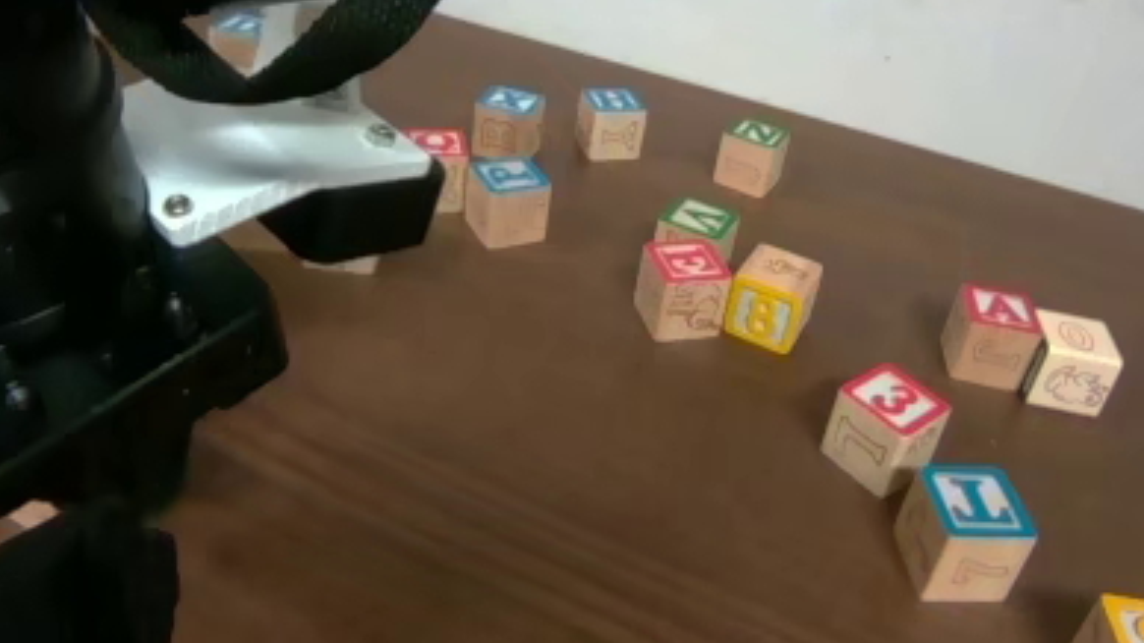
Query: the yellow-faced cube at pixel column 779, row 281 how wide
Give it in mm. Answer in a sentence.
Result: To grasp the yellow-faced cube at pixel column 779, row 281, the gripper must open about 31 mm.
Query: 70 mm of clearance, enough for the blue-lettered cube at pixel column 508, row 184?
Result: yes
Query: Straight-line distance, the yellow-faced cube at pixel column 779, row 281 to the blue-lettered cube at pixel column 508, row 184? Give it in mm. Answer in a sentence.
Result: The distance separating the yellow-faced cube at pixel column 779, row 281 and the blue-lettered cube at pixel column 508, row 184 is roughly 130 mm.
